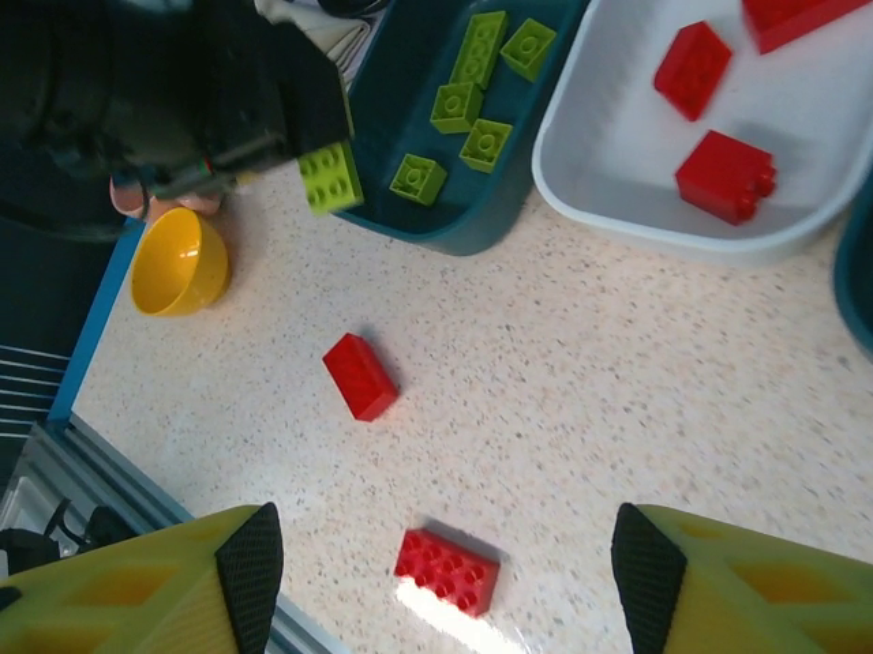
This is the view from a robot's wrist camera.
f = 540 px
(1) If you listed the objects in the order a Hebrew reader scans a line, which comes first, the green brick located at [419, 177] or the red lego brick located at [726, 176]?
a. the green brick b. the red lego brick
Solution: b
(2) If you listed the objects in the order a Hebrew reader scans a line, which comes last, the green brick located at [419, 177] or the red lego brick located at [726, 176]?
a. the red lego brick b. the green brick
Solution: b
